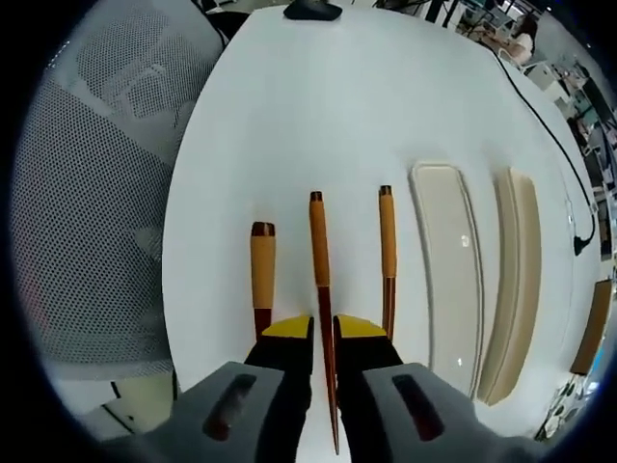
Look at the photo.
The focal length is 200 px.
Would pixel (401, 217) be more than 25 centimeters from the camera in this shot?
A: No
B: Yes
A
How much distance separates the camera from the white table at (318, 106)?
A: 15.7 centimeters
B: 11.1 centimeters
A
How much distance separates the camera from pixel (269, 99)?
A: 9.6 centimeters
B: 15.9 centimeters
B
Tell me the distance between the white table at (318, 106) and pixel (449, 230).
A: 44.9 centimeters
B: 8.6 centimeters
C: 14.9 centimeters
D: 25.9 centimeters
C
